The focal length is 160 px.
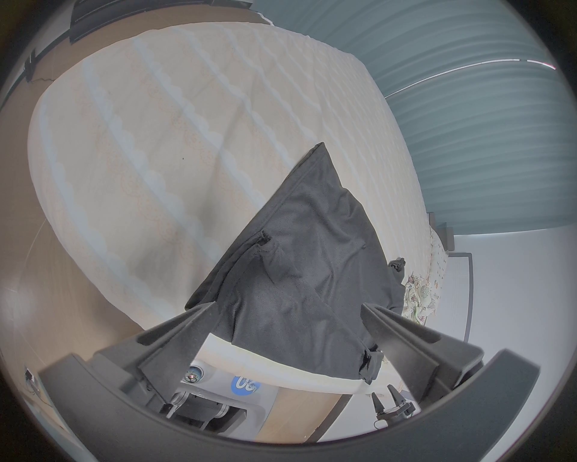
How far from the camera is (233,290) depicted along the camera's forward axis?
0.478 ft

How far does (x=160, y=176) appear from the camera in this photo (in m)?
0.119

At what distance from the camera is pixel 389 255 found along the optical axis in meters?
0.425

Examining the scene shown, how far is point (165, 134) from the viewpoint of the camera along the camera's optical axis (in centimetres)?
11.9

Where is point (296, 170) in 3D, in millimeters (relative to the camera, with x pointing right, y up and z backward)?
(12, 83, -208)

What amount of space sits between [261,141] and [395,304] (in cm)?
58.6

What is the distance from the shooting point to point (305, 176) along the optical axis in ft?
0.702

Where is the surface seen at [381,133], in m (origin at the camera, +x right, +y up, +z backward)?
(0.384, 0.394, -0.513)

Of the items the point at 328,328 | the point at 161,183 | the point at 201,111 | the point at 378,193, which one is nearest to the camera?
the point at 161,183

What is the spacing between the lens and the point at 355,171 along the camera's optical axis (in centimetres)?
32.6

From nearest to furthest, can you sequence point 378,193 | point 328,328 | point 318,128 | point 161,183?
point 161,183
point 328,328
point 318,128
point 378,193

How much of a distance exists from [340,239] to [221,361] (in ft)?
0.800

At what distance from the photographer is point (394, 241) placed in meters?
0.461

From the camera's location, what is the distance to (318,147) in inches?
9.05

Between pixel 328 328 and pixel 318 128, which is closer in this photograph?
pixel 328 328

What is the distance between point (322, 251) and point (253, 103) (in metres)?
0.240

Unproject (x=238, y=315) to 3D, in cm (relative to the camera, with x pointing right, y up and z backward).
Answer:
(-5.1, -8.9, -14.7)

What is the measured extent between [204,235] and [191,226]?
1.5 cm

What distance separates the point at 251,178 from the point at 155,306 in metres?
0.171

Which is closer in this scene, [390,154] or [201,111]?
[201,111]

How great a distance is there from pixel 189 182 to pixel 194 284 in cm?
10.1

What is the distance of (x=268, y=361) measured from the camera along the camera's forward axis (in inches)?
6.80

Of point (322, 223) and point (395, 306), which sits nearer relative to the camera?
point (322, 223)
